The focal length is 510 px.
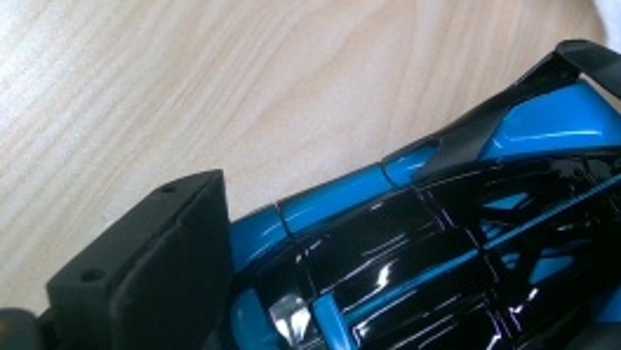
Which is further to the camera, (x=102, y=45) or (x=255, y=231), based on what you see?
(x=102, y=45)

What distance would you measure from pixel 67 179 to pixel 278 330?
0.270 feet

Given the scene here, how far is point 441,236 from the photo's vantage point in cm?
9.1

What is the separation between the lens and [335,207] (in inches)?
4.22

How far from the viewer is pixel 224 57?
0.161 meters

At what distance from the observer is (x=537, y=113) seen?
108 mm

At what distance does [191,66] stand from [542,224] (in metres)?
0.113

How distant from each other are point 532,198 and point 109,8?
0.146 metres

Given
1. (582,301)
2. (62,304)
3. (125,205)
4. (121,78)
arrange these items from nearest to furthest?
(62,304), (582,301), (125,205), (121,78)

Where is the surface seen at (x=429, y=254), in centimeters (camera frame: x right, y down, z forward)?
(2.1, 1.4, 8.9)

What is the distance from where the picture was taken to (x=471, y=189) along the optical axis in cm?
9.8

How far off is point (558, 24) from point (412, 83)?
55 mm

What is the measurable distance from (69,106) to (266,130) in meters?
0.058

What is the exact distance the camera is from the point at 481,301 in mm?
85

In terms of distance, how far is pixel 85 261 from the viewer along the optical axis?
71 millimetres

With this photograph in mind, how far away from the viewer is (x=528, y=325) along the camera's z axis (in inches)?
3.33

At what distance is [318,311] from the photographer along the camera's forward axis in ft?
0.287

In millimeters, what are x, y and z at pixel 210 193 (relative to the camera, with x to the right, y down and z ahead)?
(-16, 3, 90)

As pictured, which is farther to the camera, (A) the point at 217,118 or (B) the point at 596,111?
(A) the point at 217,118

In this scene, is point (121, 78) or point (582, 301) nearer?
point (582, 301)

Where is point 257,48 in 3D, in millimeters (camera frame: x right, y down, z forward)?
(-16, -39, 162)

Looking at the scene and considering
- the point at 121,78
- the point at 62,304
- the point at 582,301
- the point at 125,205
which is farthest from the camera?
the point at 121,78

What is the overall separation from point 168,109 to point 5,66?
5.3 centimetres
